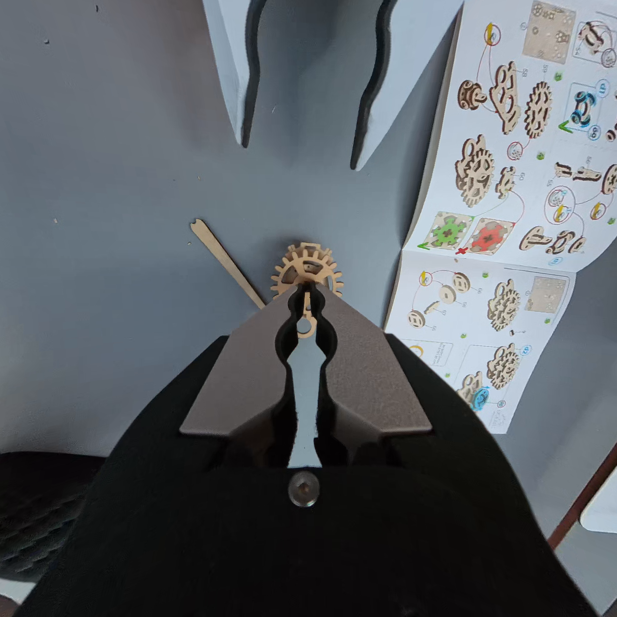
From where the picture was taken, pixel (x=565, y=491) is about 28cm away.
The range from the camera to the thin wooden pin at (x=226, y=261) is 17cm.
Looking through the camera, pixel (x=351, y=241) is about 18cm away.
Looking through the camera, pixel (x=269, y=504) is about 5cm away.
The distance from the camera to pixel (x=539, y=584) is 4cm.
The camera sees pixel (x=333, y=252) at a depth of 18cm.
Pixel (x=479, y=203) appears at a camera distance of 16cm.
